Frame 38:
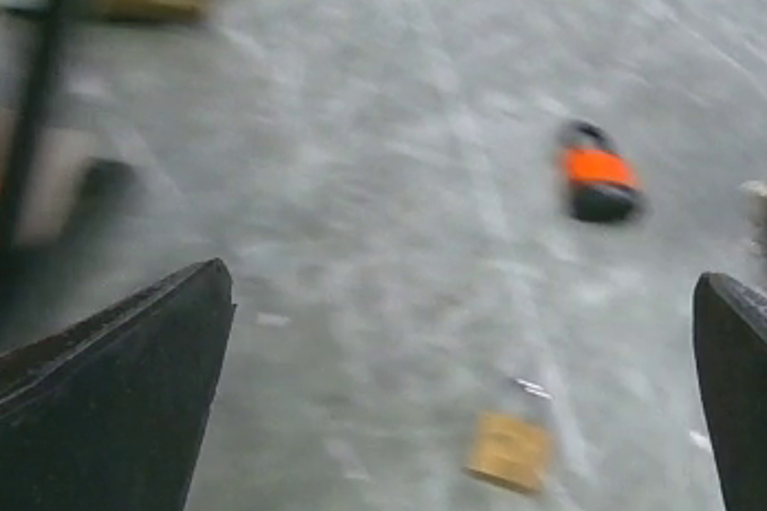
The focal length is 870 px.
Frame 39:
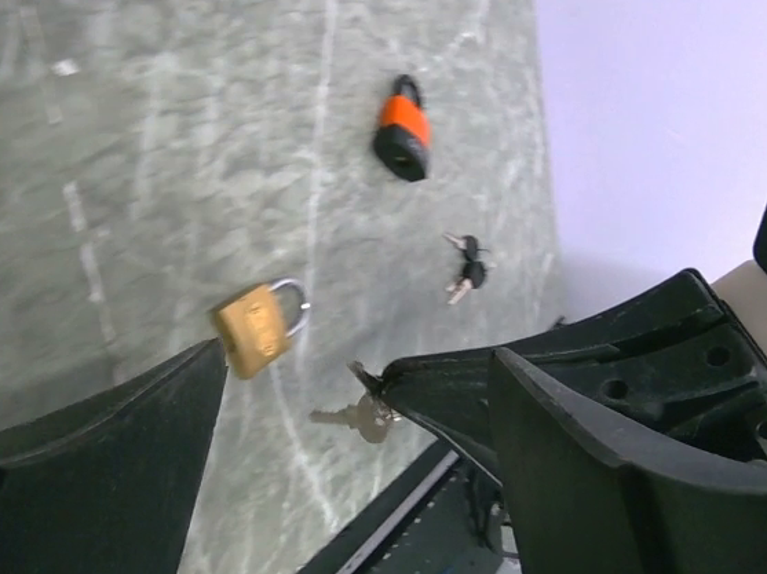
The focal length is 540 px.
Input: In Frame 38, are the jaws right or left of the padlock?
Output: left
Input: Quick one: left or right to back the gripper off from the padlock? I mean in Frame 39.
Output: right
